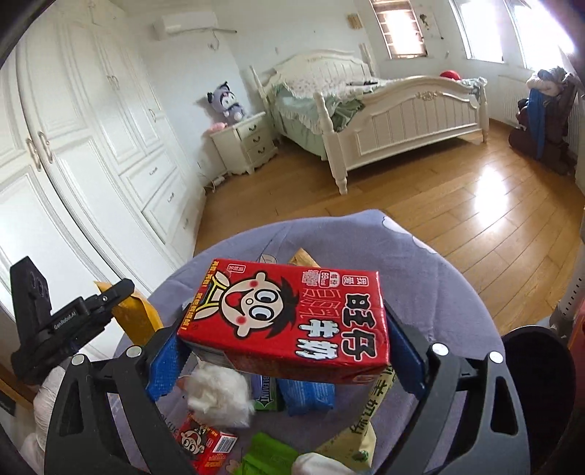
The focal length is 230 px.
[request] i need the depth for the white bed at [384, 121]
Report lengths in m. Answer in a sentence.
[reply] The distance between the lens and the white bed at [384, 121] is 1.283 metres.
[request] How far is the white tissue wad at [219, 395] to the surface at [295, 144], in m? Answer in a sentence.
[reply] As the crow flies, the white tissue wad at [219, 395] to the surface at [295, 144] is 3.072 metres.
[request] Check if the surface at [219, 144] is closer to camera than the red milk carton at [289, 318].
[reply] No.
